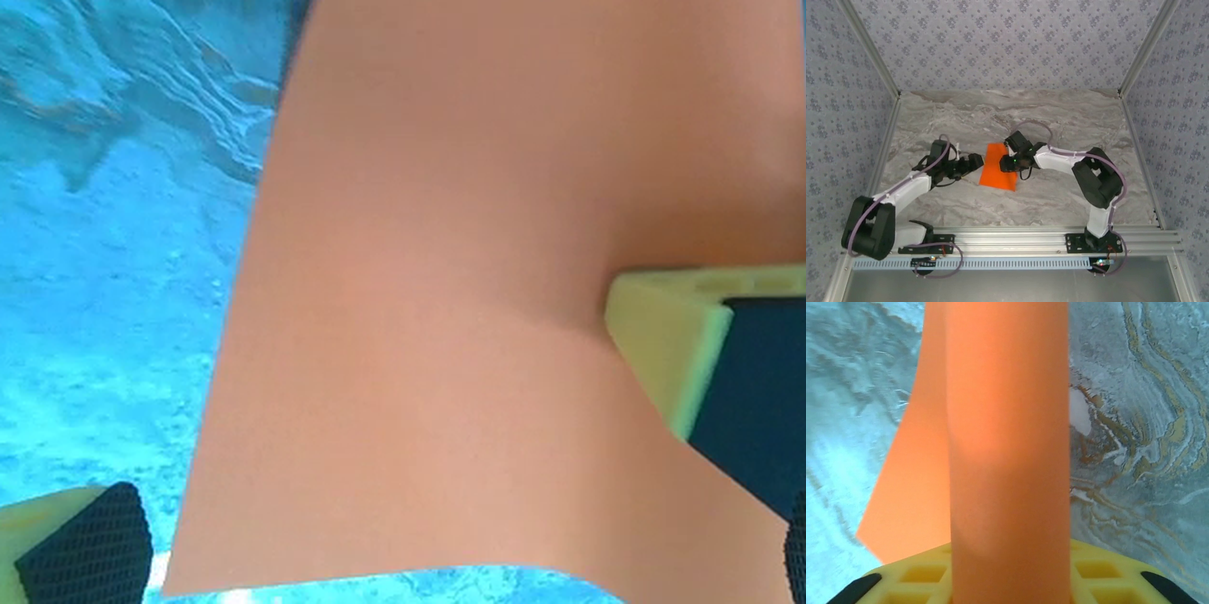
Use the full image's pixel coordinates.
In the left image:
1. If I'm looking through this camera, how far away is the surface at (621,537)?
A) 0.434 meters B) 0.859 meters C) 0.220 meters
C
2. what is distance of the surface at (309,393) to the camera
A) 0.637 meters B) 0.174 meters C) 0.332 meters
B
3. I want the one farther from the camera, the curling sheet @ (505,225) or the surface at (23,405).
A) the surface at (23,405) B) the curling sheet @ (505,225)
B
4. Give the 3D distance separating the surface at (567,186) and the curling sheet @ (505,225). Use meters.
0.019 meters
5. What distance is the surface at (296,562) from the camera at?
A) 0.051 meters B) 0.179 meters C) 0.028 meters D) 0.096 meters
B
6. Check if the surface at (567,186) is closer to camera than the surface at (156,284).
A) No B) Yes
A
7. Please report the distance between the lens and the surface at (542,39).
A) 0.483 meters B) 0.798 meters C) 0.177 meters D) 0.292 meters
C
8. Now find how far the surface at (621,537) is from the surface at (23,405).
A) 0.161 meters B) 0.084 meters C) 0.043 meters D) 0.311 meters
A
